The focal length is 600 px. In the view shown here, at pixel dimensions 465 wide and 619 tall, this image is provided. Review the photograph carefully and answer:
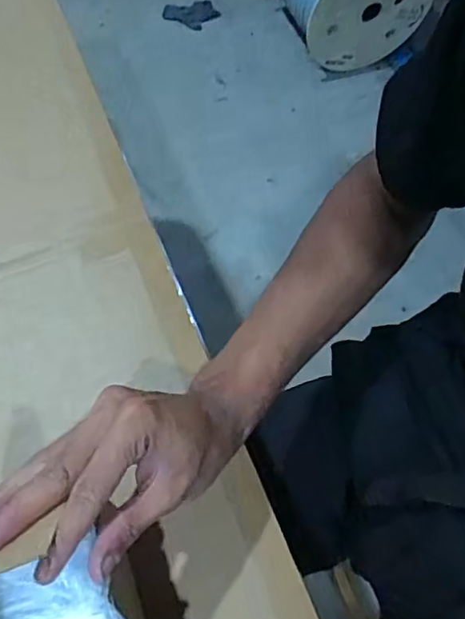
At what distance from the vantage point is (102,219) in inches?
20.79

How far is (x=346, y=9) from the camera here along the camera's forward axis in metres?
1.432

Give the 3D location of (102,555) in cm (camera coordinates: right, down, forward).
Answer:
(-6.7, 12.6, 31.2)

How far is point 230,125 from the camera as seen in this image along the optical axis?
1.500 meters

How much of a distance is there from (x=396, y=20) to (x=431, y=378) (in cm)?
134.3

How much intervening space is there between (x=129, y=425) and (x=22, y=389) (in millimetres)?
180

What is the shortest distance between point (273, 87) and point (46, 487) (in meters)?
1.448

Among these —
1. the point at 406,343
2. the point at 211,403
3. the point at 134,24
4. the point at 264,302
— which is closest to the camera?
the point at 211,403

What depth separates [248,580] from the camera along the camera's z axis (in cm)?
40.8

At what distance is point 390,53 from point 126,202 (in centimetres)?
133.6

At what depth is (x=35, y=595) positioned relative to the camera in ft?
1.039

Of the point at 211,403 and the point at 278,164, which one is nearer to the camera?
the point at 211,403

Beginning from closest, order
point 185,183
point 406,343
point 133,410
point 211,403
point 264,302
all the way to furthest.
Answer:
point 133,410, point 211,403, point 264,302, point 406,343, point 185,183

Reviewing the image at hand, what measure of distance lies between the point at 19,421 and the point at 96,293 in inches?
4.79

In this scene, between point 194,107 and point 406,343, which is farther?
point 194,107

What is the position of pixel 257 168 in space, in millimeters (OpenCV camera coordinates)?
(60, -347, 1444)

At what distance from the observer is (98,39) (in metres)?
1.624

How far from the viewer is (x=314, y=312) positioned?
434 millimetres

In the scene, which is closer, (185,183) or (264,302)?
(264,302)

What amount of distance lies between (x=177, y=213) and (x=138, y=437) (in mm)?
1076

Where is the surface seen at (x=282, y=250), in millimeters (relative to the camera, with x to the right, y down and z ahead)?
(108, -131, 1313)

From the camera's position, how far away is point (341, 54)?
1.555 m

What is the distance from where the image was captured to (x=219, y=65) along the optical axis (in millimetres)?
1613
